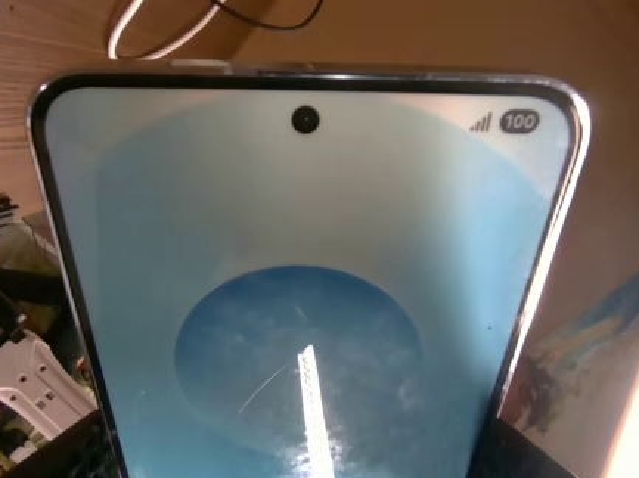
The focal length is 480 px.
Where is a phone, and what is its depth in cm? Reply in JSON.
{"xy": [306, 219], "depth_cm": 6.8}
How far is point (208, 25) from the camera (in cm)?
66.3
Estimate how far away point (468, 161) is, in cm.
6.3
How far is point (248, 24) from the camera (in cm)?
77.9
